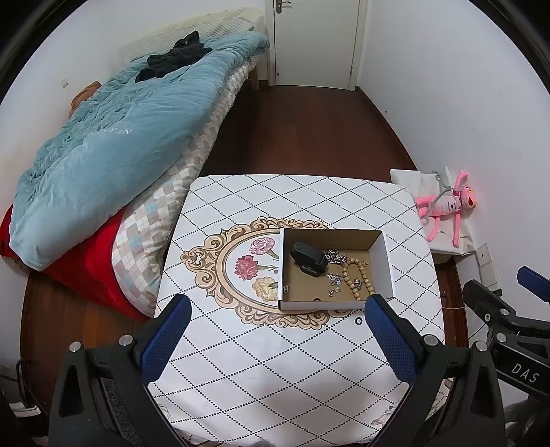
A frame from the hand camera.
Range to point (239,124)? Give it in inches. Format: JSON -> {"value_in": 55.5}
Range to point (377,174)? Give it in inches. Format: JSON -> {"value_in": 44.9}
Range to point (203,204)? Give it in inches. Format: JSON -> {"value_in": 18.0}
Range to point (252,202)? Give it in inches. Format: JSON -> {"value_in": 18.0}
Range to point (232,118)? Give it in inches. Format: JSON -> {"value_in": 57.8}
Range to point (442,327)? Give it in inches. Format: JSON -> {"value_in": 11.7}
how far is it point (442,327) to point (252,202)
Give it in inches. Format: JSON -> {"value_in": 19.4}
